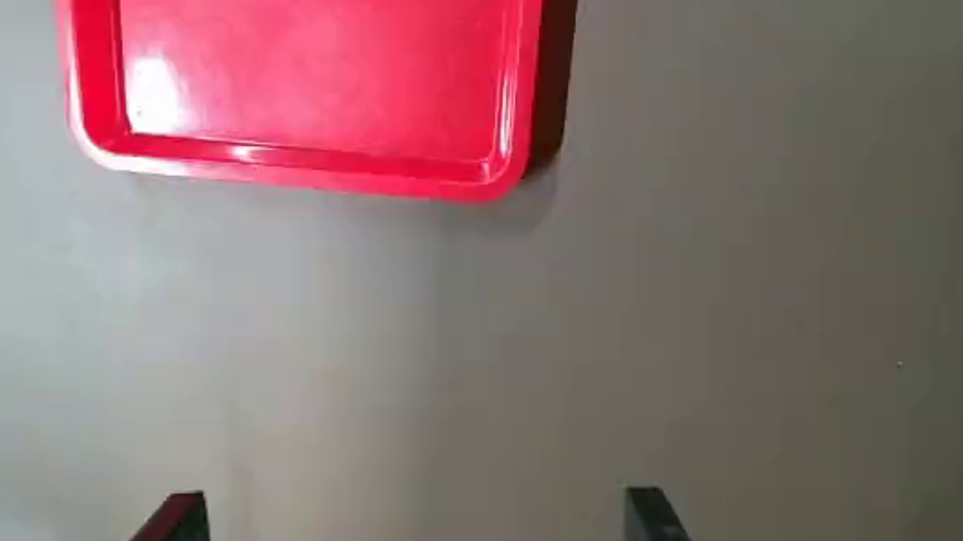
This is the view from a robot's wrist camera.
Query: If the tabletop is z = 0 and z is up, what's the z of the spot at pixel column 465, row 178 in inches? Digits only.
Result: 1.0
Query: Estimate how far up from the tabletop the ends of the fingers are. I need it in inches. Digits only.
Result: 14.6
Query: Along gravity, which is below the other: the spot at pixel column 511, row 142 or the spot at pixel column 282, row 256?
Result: spot at pixel column 282, row 256
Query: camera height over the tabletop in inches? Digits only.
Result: 19.8
